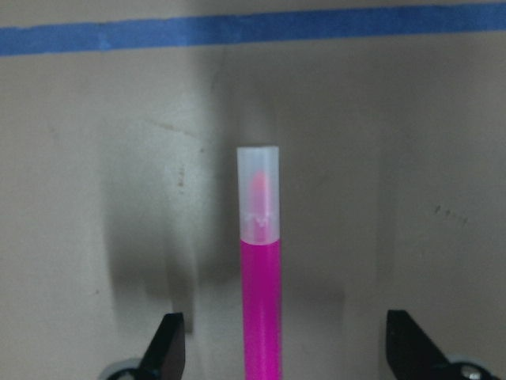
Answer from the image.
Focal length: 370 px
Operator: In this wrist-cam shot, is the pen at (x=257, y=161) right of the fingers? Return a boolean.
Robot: false
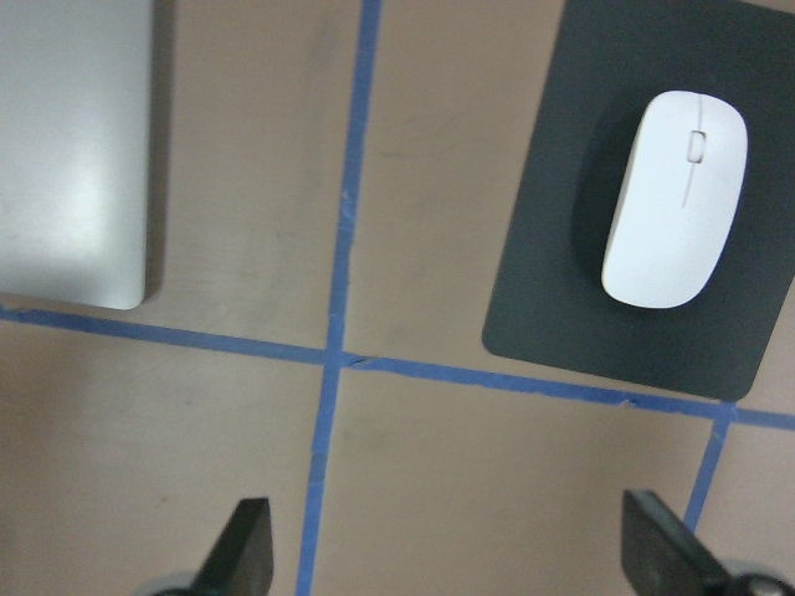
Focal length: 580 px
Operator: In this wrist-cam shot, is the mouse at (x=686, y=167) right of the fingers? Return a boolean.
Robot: true
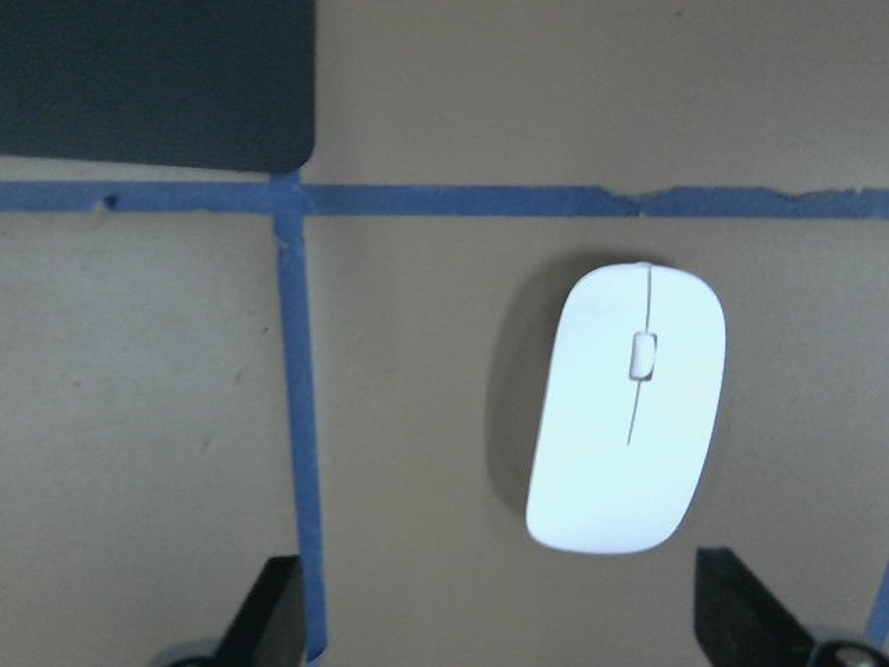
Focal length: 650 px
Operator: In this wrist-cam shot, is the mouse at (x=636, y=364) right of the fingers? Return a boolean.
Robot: true
